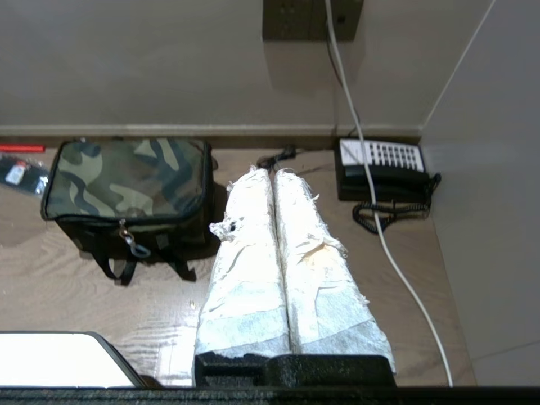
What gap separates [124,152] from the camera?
732 millimetres

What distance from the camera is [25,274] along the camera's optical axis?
76.9 cm

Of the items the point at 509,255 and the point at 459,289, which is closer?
the point at 509,255

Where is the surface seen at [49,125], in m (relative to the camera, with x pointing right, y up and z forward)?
(-0.577, 0.201, 0.889)

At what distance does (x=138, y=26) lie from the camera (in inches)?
26.14

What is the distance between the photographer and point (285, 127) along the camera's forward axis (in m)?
0.924

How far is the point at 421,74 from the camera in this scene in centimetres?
80.2

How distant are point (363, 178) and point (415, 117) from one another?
209mm

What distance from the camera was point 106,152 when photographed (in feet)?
2.395

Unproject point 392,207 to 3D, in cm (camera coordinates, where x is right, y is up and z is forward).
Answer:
(28.7, -1.2, 88.7)

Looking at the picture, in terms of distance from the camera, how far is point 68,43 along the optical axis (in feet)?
2.249

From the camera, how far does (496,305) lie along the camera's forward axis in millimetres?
658

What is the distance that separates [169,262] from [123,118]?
0.383m

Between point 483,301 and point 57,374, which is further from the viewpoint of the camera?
point 483,301

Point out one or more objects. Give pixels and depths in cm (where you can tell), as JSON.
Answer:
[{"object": "cable", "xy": [382, 237]}, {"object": "phone", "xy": [382, 169], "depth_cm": 87.4}, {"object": "bag", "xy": [129, 180], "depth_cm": 69.9}]

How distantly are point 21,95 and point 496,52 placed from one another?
99.2 cm

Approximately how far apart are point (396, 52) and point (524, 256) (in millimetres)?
441

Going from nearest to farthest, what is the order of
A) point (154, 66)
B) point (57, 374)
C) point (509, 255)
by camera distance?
point (57, 374)
point (509, 255)
point (154, 66)
